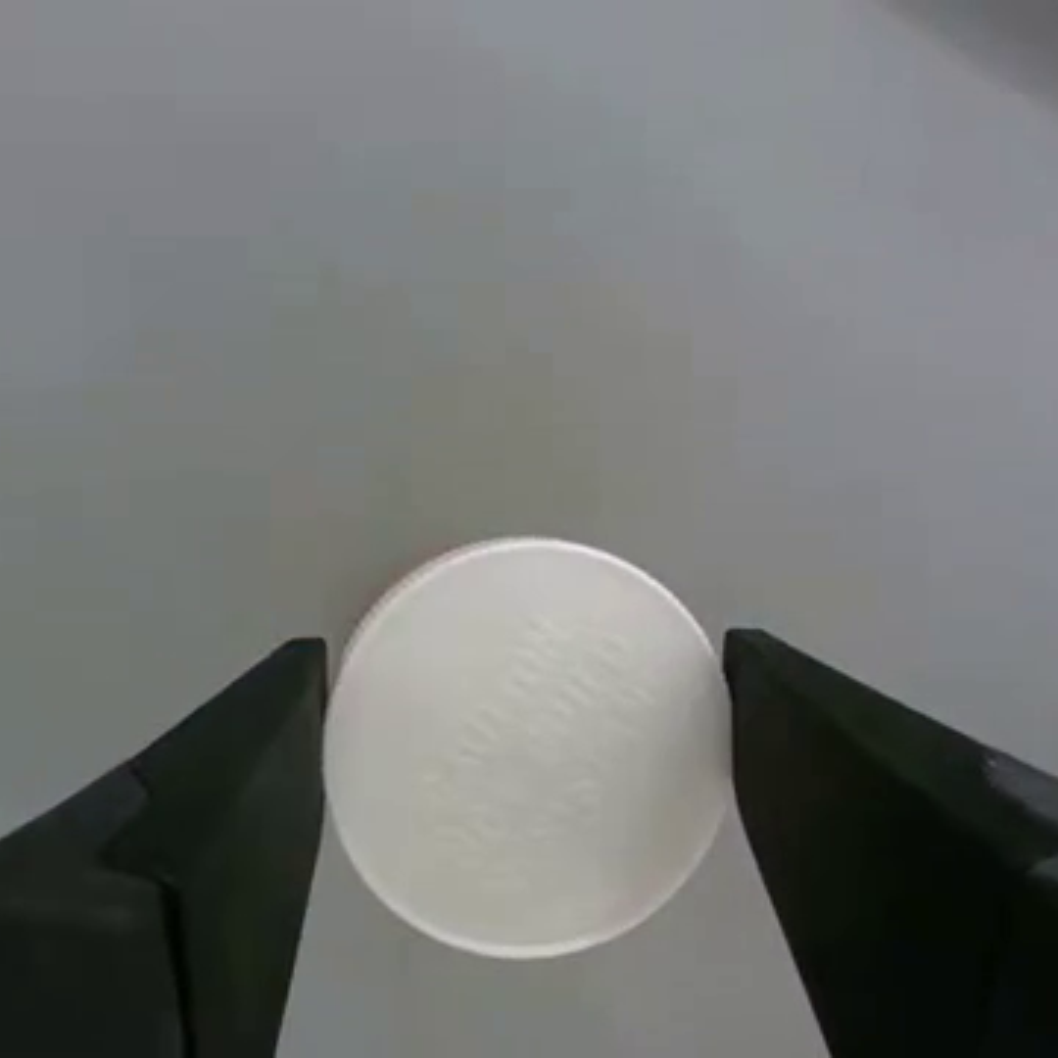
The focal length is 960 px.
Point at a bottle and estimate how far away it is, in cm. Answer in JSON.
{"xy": [527, 745], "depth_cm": 10.3}
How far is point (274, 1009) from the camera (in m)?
0.085
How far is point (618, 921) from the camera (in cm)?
10.4
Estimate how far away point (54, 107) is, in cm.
16.3
